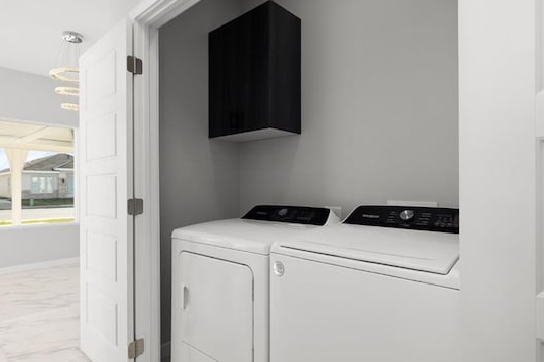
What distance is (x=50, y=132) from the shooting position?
16.3ft

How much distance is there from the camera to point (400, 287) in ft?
3.25

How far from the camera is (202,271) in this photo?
5.34 feet

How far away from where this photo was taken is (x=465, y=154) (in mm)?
801

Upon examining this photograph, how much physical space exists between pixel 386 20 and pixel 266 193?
4.18ft

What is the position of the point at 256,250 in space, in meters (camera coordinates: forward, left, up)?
(1.41, 0.06, -0.29)

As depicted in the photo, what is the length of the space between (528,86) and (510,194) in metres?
0.22

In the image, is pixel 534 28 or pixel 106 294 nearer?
pixel 534 28

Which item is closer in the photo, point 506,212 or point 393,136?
point 506,212

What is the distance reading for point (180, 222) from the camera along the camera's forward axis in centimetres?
220

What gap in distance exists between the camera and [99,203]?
6.56 ft

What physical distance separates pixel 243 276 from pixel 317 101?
1.22 metres

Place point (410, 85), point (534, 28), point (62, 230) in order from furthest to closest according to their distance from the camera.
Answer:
point (62, 230)
point (410, 85)
point (534, 28)

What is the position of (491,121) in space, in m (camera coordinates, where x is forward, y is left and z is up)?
(0.76, -0.48, 0.13)

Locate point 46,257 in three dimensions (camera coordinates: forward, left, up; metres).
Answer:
(4.56, 3.10, -1.06)

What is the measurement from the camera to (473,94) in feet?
2.59

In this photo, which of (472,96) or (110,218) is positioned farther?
(110,218)

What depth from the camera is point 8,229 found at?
4278 millimetres

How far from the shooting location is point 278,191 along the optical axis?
2334mm

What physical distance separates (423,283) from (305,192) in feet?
4.22

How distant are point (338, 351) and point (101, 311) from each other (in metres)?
1.53

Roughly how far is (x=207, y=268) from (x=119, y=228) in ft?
1.88

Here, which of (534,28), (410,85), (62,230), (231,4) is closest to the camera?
(534,28)
